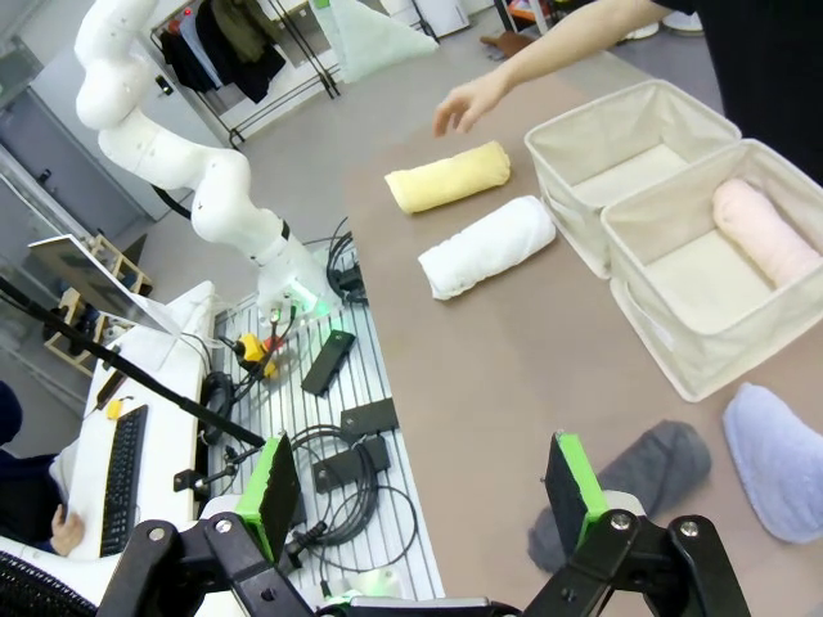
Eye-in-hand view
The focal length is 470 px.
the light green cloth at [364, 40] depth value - 698 millimeters
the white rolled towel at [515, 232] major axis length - 206 millimeters
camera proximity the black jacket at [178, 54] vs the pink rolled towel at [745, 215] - the pink rolled towel
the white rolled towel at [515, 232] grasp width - 84 millimeters
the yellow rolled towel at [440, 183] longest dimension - 222 millimeters
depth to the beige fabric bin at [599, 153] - 717 millimeters
